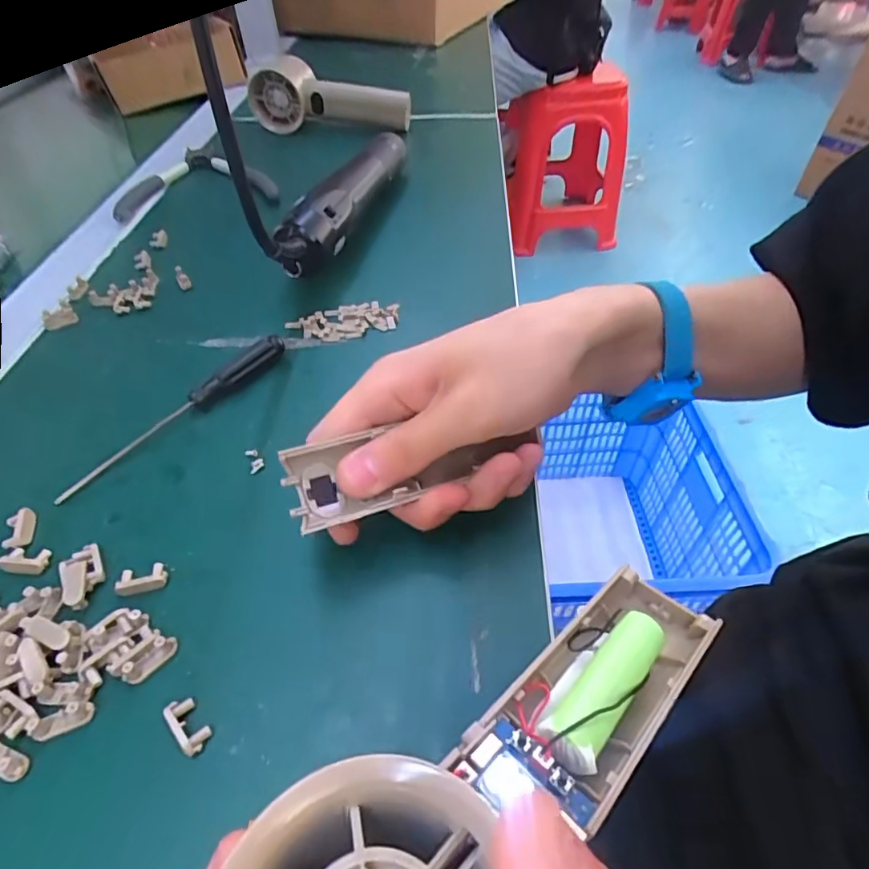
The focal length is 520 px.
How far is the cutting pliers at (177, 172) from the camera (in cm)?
46.3
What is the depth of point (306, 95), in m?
0.524
